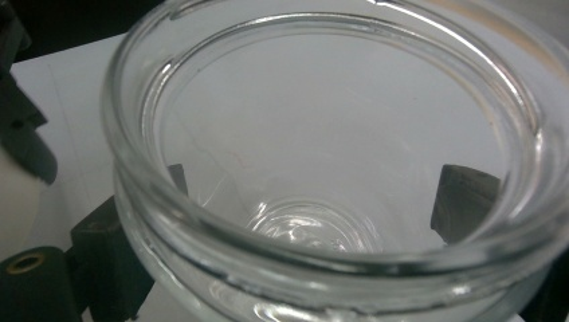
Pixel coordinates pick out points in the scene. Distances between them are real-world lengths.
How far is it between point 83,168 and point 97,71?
160mm

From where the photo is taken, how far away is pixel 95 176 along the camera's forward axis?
9.33 inches

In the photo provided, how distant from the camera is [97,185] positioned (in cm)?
23.1

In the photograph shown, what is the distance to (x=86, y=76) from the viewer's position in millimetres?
337

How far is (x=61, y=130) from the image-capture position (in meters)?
0.277

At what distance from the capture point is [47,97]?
0.314 meters

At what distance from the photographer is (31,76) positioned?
34.1 centimetres

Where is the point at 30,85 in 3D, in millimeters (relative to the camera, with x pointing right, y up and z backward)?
(-289, 86, -330)

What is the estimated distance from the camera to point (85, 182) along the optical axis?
0.233 meters

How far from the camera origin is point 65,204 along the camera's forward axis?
0.220 meters

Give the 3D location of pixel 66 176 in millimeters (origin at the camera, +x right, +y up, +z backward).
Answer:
(-179, -13, -238)

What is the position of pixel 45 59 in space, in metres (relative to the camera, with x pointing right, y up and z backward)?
(-0.302, 0.128, -0.366)

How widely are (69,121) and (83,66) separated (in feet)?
0.354

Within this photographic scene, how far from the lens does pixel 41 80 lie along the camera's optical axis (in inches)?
13.23
